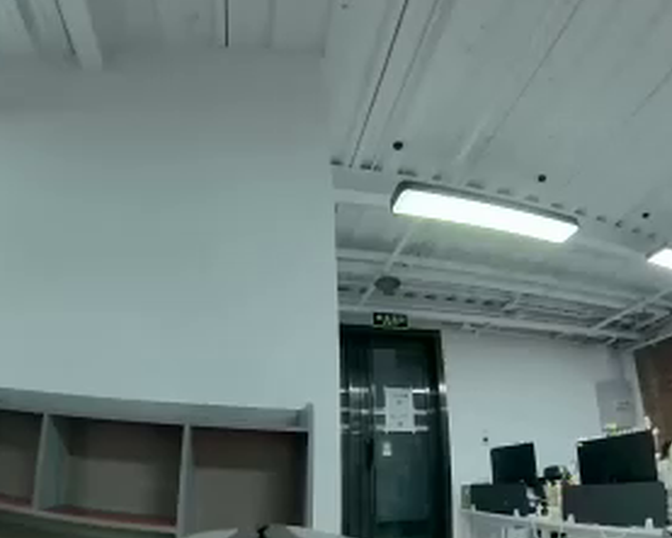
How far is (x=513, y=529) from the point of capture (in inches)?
122.43

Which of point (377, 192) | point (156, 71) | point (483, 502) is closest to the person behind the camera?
point (156, 71)

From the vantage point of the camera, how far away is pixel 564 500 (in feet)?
6.67

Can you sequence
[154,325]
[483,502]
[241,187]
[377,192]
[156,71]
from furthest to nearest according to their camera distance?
1. [483,502]
2. [377,192]
3. [156,71]
4. [241,187]
5. [154,325]

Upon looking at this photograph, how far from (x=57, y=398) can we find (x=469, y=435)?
383.6cm

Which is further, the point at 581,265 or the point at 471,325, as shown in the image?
the point at 471,325

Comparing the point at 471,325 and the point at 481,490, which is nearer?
the point at 481,490

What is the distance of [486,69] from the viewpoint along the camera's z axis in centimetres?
176.7

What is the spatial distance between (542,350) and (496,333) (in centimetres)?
69.7

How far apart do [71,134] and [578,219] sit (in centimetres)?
317.5

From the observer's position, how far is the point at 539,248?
3.08 m

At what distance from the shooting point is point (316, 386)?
84.6 centimetres

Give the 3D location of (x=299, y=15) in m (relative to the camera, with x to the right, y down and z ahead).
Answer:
(-0.117, -1.112, 1.499)

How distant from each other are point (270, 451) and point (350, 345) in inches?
122.11

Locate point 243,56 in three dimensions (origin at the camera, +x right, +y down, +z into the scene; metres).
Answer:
(-0.360, -0.930, 1.494)

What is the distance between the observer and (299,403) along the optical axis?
814 mm

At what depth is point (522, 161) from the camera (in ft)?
7.49

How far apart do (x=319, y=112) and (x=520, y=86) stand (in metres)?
1.18

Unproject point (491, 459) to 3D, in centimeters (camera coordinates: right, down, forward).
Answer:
(150.4, 168.0, 303.9)

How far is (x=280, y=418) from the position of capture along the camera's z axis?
2.535 ft

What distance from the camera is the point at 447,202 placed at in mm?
1903

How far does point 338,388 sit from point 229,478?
13.26 inches
